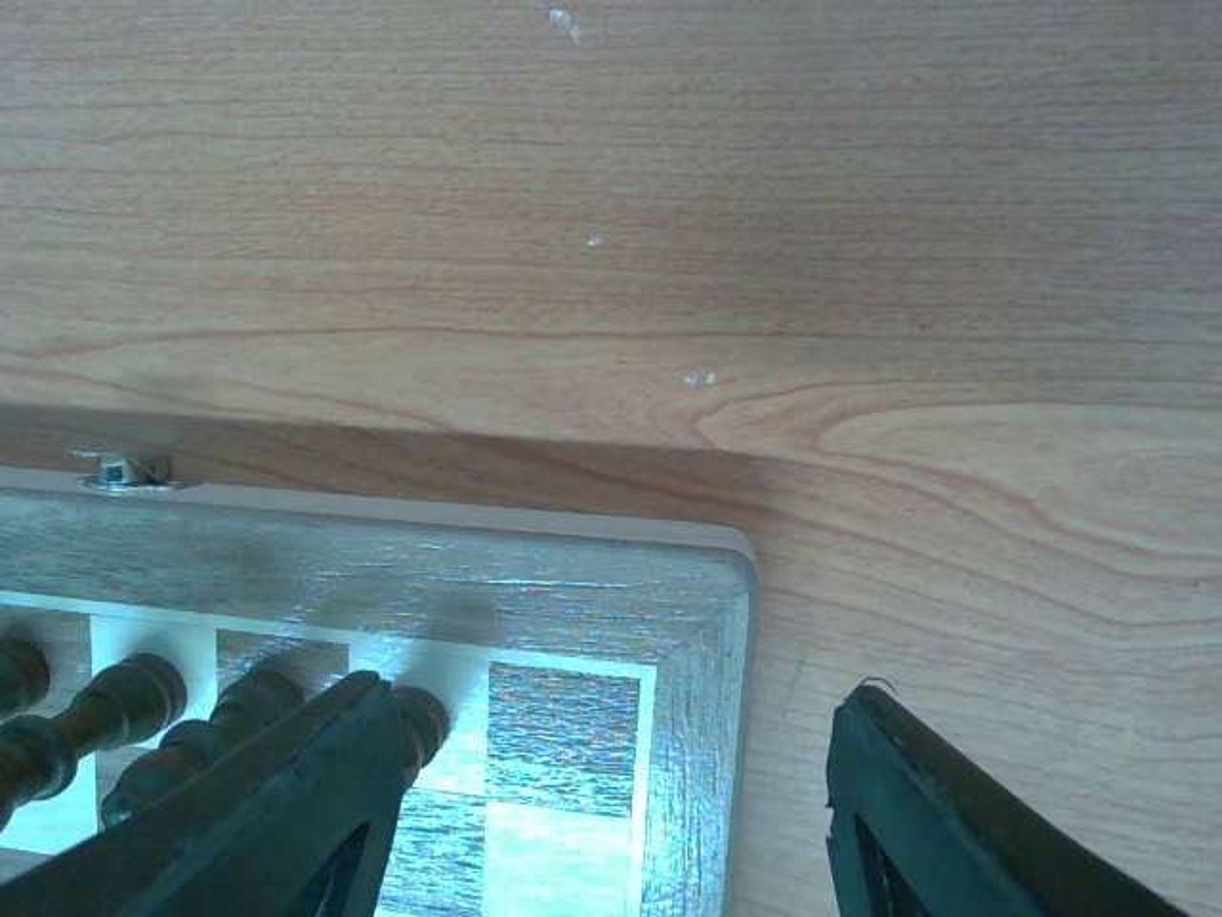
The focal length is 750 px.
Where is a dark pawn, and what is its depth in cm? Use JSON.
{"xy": [260, 696], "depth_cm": 15.2}
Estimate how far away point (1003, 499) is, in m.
0.158
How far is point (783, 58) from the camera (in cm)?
15.3
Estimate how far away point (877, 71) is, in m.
0.151
